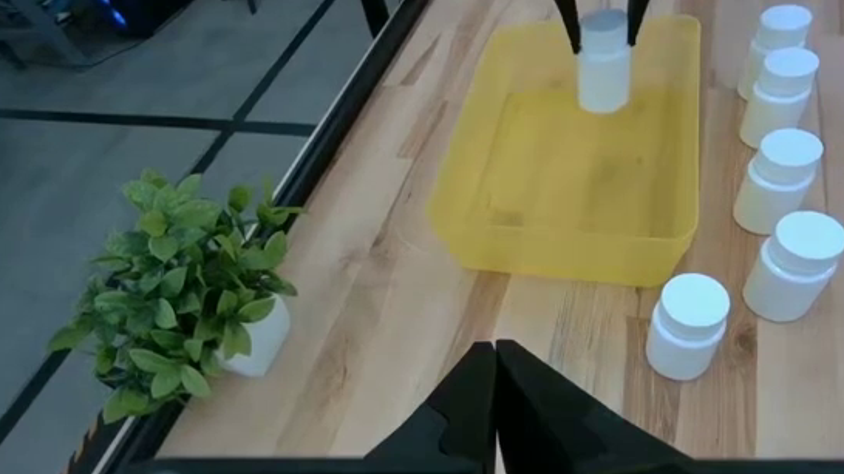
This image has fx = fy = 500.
Do we move right or left to line up with the bottle near (801, 250)?
Options: left | right
Answer:
right
Estimate the straight-line distance from the gripper tips to the yellow basket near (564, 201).
Options: 44 in | 24 in | 13 in
Answer:
13 in
Q: lateral offset of the small plant from the end effector's fingertips.
Options: left: 7 in | right: 7 in
Answer:
left: 7 in
How far is the small plant beyond where the jaws currently end, along the gripper axis?
Options: 8 in | 4 in
Answer:
8 in
How far does the hand need to go straight ahead to be even with the bottle near (801, 250)?
Options: 7 in | 10 in | 4 in
Answer:
7 in
